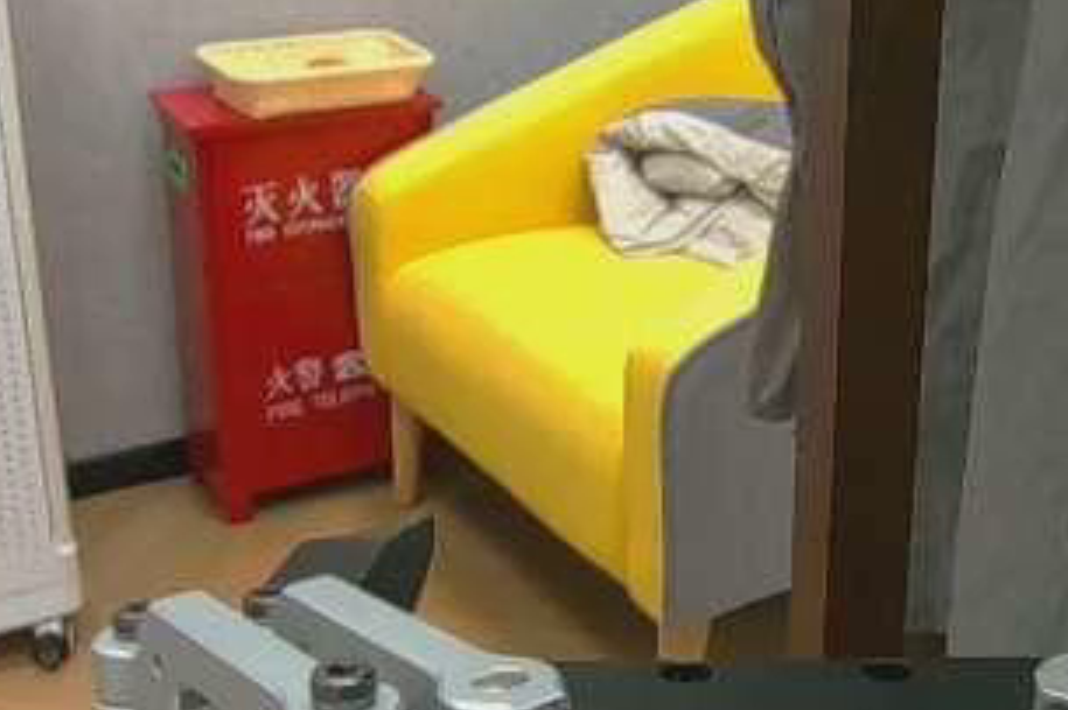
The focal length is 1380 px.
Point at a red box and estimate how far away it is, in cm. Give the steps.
Pixel: (285, 407)
Endpoints: (282, 492), (293, 118)
Size in the image = sqrt((293 - 282)^2 + (492 - 118)^2) = 374 px
Real size ≈ 53.4 cm
Distance = focal length * real size / size in the image = 1380 * 53.4 / 374 = 197.0 cm
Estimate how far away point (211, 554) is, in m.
1.835
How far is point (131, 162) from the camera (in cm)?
192.3
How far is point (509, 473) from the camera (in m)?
1.579
